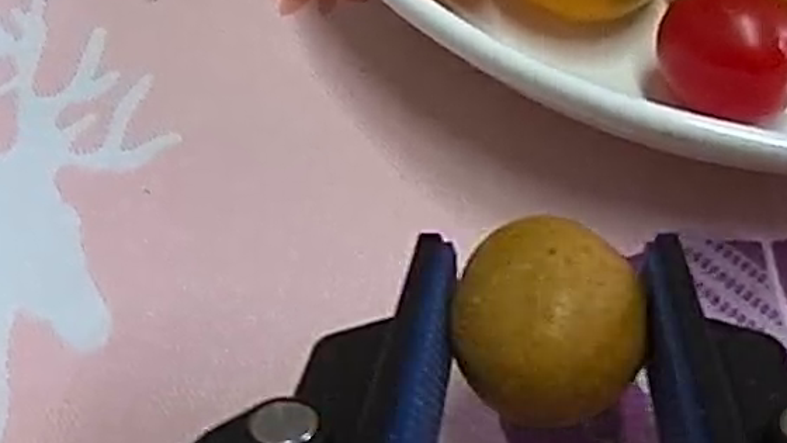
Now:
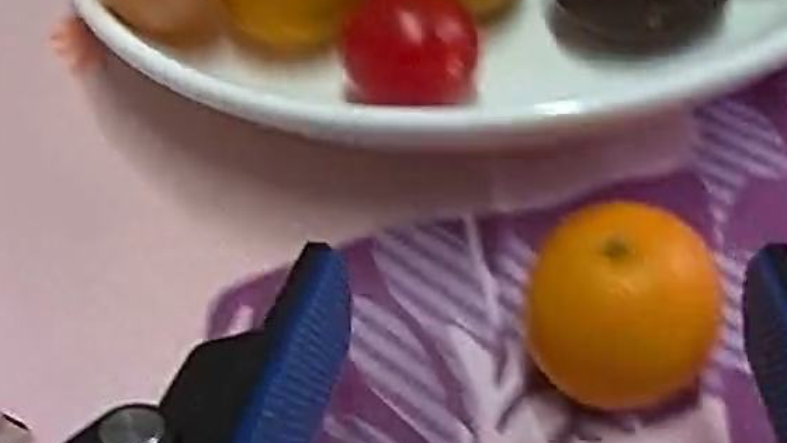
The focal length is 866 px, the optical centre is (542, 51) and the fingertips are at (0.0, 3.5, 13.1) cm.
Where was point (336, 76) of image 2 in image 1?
[634, 66]
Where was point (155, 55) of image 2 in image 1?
[441, 12]
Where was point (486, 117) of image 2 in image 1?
out of view
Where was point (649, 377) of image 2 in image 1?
out of view
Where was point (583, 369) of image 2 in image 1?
out of view
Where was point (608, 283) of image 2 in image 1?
out of view
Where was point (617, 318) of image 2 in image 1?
out of view
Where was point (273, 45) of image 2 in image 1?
[558, 19]
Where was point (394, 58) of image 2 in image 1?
[723, 60]
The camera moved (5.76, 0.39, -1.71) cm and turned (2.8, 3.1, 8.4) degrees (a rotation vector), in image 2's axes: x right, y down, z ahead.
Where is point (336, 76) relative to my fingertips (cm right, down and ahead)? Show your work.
Same point in image 1: (634, 66)
Lens distortion: small
With the camera's turn undone = (634, 66) rotated by (-2.8, -3.1, -8.4) degrees = (591, 98)
Disparity in x = 591 - 336 = 255 px
Pixels from centre = 591 - 542 = 49 px
Depth = (focal length * move right - pixels from centre * move ahead) / disparity = (866 * 5.76 - 49 * (-1.71)) / 255 = (4988.16 - (-83.79)) / 255 = 5071.95 / 255 = 19.9 cm
Right of the camera = (x - centre x) * depth / focal length = (336 - 542) * 19.9 / 866 = -4.7 cm
Down from the camera = (y - centre y) * depth / focal length = (76 - 51) * 19.9 / 866 = 0.6 cm
From the fingertips = (right, down, depth) - fingertips = (-4.7, 0.6, 19.9) - (0.0, 3.5, 13.1) = (-4.7, -2.9, 6.8) cm
Would the fingertips close on that exact spot? no
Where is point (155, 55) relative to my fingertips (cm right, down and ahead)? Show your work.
Same point in image 1: (441, 12)
Lens distortion: too large to triangulate
Depth by eye ~ 17.0 cm
Right of the camera ~ -8.2 cm
Down from the camera ~ 0.1 cm
From the fingertips = (right, down, depth) - fingertips = (-8.2, 0.1, 17.0) - (0.0, 3.5, 13.1) = (-8.2, -3.4, 3.9) cm
Would the fingertips close on that exact spot? no
